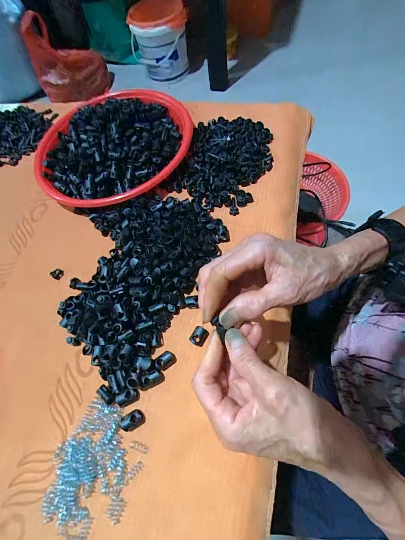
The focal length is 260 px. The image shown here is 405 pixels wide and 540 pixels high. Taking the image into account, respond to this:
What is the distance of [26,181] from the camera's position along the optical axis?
1.431 feet

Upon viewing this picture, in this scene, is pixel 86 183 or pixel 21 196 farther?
pixel 21 196

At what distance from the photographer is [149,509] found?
226 mm

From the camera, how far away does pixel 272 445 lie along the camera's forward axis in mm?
172

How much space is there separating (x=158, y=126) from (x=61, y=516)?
0.50 m

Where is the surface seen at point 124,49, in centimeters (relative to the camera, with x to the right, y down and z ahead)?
(-38.9, -110.3, 129.3)

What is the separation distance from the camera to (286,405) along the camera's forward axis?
171 millimetres

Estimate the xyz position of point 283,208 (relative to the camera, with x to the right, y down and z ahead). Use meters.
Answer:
(0.111, -0.084, 0.354)

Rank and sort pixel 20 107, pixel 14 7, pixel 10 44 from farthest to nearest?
1. pixel 10 44
2. pixel 14 7
3. pixel 20 107

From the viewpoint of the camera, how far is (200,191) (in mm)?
364

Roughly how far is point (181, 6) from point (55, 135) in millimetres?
1263

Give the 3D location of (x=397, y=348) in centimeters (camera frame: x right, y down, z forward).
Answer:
(20.5, 8.2, 27.0)

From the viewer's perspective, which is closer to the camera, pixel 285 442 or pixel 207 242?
pixel 285 442

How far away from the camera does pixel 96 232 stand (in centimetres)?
36.7

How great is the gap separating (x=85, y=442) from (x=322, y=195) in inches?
28.39

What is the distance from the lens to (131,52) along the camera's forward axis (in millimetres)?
1295

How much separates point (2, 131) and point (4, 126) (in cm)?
1.1

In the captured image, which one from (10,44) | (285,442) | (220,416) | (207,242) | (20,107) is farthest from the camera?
(10,44)

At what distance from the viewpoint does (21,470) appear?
0.830 ft

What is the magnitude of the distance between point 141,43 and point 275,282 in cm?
147.6

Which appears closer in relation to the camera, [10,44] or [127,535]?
[127,535]

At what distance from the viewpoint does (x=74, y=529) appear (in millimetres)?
224

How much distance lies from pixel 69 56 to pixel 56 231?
1396mm
